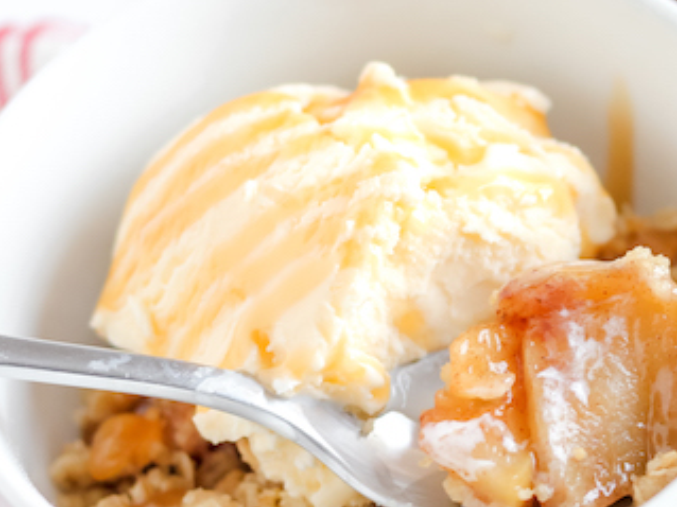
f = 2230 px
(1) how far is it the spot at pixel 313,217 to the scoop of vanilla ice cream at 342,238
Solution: Approx. 0.7 centimetres
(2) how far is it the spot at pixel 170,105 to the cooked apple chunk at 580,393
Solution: Approx. 8.7 centimetres
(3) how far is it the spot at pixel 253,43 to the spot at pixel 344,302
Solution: Approx. 5.9 centimetres
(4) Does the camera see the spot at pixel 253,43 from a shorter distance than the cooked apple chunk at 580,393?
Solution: No
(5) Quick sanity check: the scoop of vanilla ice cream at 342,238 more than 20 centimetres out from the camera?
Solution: Yes
